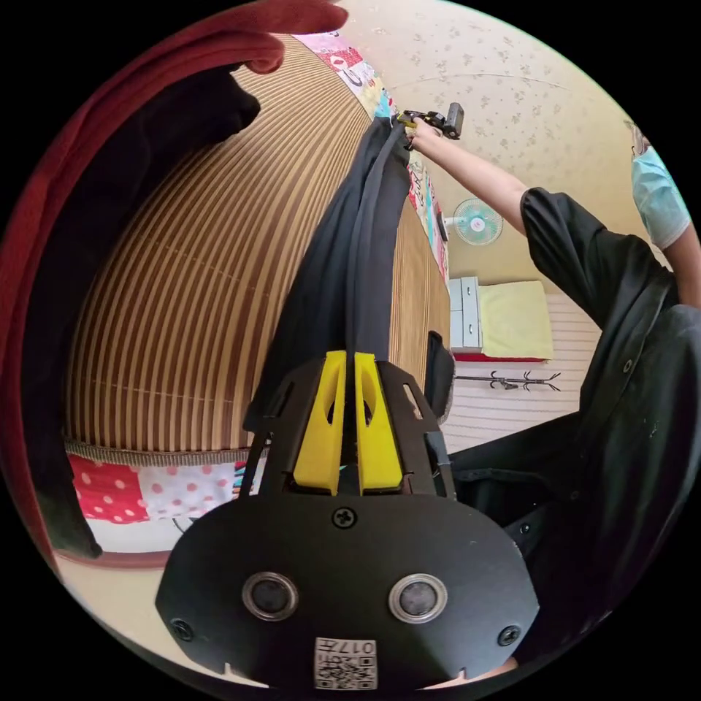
The estimated depth of point (311, 243) from the camera is 0.223 m.
In camera coordinates, point (305, 179) has a depth of 0.209 m.
Ranking point (282, 244) and point (430, 386) by depth, the farther comes out as point (430, 386).
